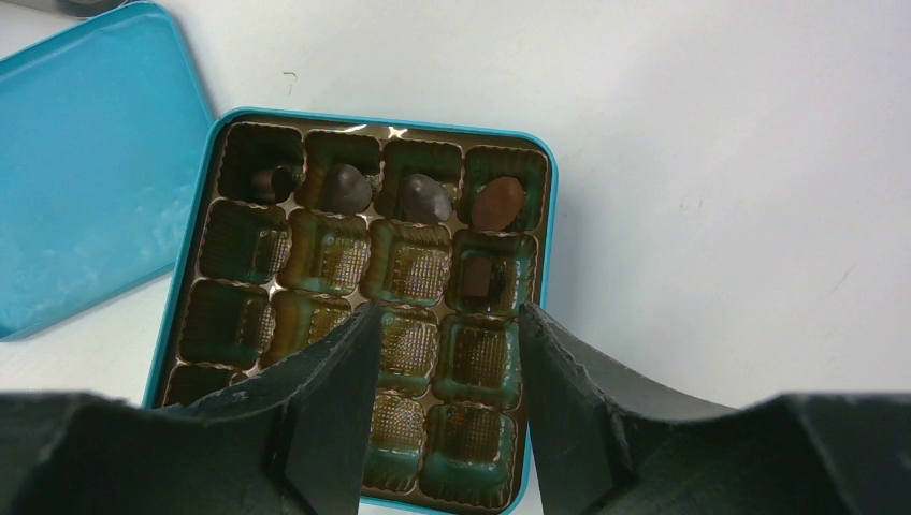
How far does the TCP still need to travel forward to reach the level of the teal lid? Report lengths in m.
0.189
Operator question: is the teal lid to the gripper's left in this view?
Yes
